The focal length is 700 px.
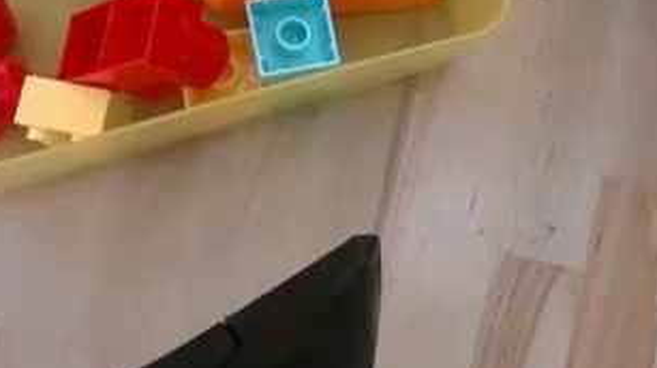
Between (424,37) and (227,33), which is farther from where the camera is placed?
(424,37)

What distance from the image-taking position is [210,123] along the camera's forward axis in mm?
301

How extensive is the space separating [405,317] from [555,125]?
11.7 cm

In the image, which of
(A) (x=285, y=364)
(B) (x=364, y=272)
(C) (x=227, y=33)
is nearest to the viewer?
(A) (x=285, y=364)

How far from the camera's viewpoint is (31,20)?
33.3 cm

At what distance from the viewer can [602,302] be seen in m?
0.317

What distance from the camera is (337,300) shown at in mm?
82

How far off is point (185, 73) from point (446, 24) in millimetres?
125

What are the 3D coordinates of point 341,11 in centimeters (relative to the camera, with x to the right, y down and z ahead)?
(0.7, -8.0, 32.1)

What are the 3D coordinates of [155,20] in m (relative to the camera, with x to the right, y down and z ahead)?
(-0.062, -0.061, 0.269)

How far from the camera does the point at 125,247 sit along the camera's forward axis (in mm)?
322

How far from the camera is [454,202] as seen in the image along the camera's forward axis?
0.323 meters

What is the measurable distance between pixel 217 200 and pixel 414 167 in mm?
89

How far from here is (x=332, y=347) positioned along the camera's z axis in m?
0.081

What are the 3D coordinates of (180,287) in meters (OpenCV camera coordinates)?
(-0.061, 0.044, 0.320)

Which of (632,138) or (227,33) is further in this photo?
(632,138)

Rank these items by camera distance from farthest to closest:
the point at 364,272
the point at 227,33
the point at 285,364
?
the point at 227,33
the point at 364,272
the point at 285,364

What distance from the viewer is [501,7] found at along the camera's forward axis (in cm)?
27.3

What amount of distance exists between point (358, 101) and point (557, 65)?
10.1 centimetres

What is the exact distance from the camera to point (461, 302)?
31.8 cm

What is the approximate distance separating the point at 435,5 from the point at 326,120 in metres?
0.077

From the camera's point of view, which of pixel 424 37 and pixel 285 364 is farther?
pixel 424 37

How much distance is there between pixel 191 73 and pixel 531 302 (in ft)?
0.592
